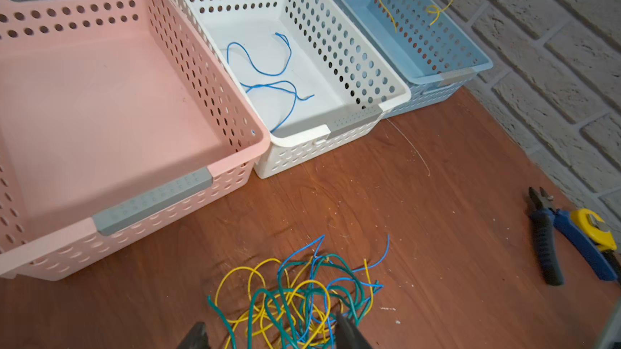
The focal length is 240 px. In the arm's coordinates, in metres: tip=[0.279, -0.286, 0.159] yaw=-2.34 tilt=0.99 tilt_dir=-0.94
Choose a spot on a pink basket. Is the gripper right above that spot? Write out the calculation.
Pink basket: pixel (101, 128)
Where the gripper would land: (236, 328)
Error right in the image ~ -0.162 m
Error up in the image ~ 0.183 m
Image right, in the arm's axes = (cos(yaw), sin(yaw)) = (cos(-2.34), sin(-2.34)) = (-0.696, -0.718)
Image up, in the arm's axes = (-sin(yaw), cos(yaw)) = (0.718, -0.696)
Move = error right * image right + error up * image up = -0.162 * (-0.696, -0.718) + 0.183 * (0.718, -0.696) = (0.244, -0.011) m
New position = tip + move = (0.279, -0.286) + (0.244, -0.011) = (0.523, -0.297) m
Length of the move = sqrt(0.244**2 + (-0.011)**2) = 0.244 m
Lined up (within 0.02 m)? 0.244 >= 0.02, so no
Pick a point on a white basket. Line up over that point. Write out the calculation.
White basket: pixel (338, 69)
Where the gripper would land: (236, 328)
Error right in the image ~ 0.130 m
Error up in the image ~ 0.328 m
Image right, in the arm's axes = (cos(yaw), sin(yaw)) = (cos(-2.34), sin(-2.34)) = (-0.696, -0.718)
Image up, in the arm's axes = (-sin(yaw), cos(yaw)) = (0.718, -0.696)
Move = error right * image right + error up * image up = 0.130 * (-0.696, -0.718) + 0.328 * (0.718, -0.696) = (0.145, -0.322) m
New position = tip + move = (0.279, -0.286) + (0.145, -0.322) = (0.424, -0.608) m
Length of the move = sqrt(0.145**2 + (-0.322)**2) = 0.353 m
Lined up before the move (within 0.02 m)? 0.353 >= 0.02, so no
